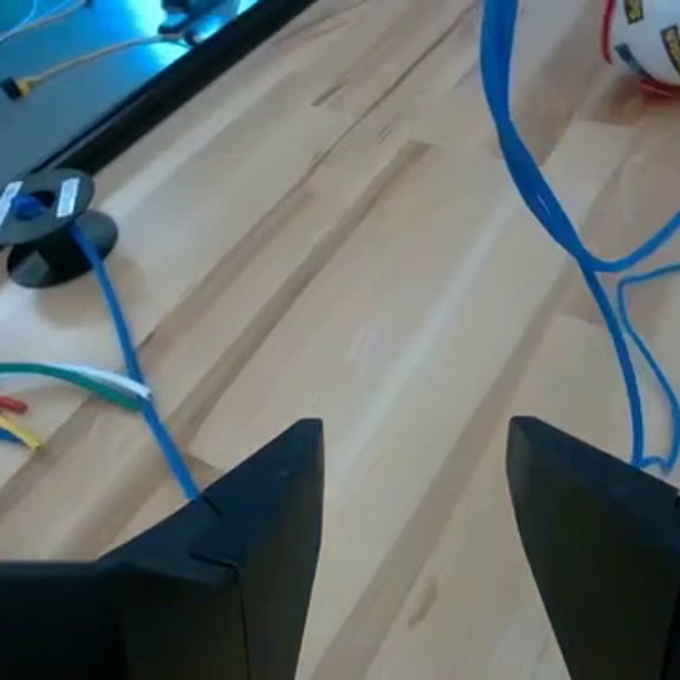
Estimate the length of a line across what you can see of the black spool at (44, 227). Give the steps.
True size ≈ 6.7 cm
Endpoints: (21, 180), (70, 278)
Size in pixels = √((70 - 21)² + (278 - 180)²) = 110 px
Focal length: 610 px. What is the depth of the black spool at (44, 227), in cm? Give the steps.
Depth = focal length × true size / size in pixels = 610 × 6.7 / 110 = 37.2 cm
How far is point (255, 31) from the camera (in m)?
0.512
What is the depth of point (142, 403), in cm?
27.7
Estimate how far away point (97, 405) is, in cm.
28.5
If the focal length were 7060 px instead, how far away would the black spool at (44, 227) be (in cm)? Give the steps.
Depth = focal length × true size / size in pixels = 7060 × 6.7 / 110 = 430.0 cm
